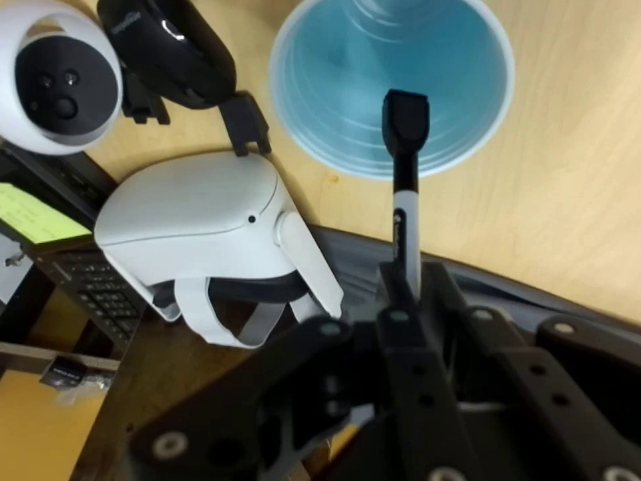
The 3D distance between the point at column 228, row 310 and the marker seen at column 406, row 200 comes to 0.347 m.
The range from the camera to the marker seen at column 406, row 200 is 0.167 m.
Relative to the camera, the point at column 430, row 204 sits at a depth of 0.405 m.
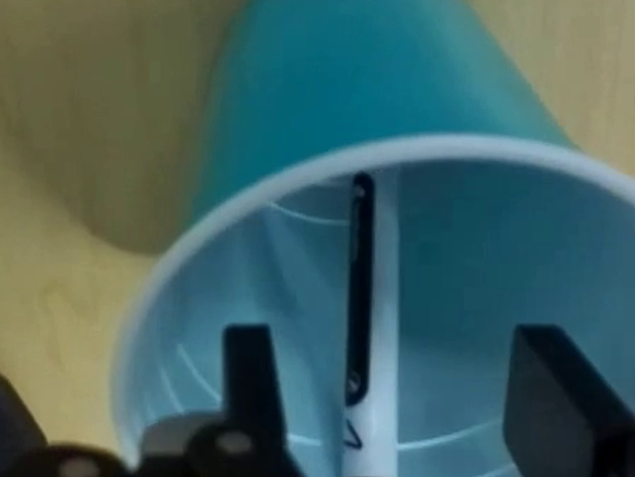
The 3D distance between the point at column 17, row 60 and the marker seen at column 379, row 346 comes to 0.117 m.
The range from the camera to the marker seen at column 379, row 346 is 0.214 m.
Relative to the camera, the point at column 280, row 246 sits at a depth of 0.244 m.
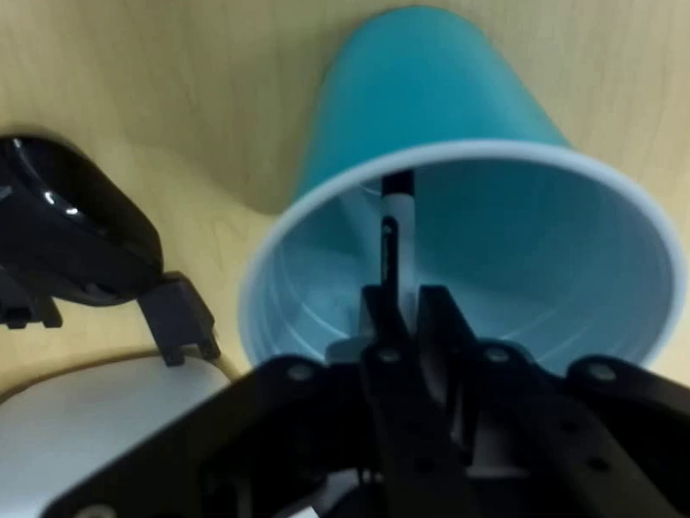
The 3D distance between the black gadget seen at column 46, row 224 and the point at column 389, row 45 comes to 0.143 m.
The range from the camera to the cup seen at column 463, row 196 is 0.223 m.
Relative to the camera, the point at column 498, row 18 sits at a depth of 0.218 m.
